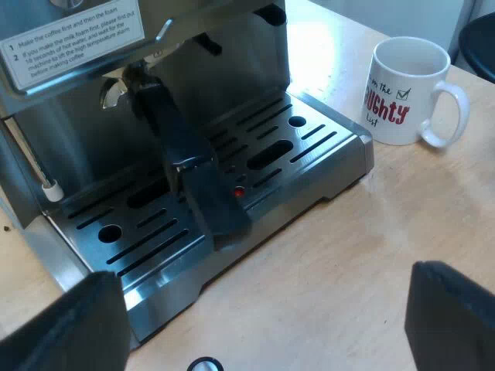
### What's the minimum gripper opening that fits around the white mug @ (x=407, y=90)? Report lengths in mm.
approx. 105 mm

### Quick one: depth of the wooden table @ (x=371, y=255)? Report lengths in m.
approx. 0.443 m

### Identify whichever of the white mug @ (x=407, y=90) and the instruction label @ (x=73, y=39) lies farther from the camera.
the white mug

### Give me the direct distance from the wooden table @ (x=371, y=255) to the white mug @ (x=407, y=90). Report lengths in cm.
approx. 17.8 cm

